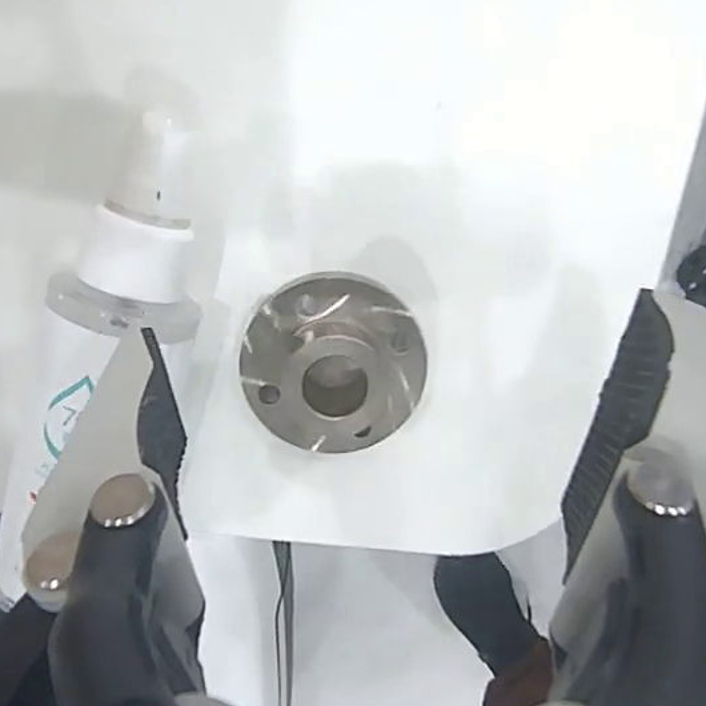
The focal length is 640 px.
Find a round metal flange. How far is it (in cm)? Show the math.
Location: (333, 354)
Opposite edges: (240, 363), (425, 363)
Size in pixels = 425 - 240 = 185 px
Real size: about 5.5 cm
Distance from the camera = focal length * real size / size in pixels = 640 * 5.5 / 185 = 19.0 cm
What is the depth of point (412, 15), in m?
0.17
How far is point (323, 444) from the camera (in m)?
0.19
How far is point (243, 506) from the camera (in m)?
0.21
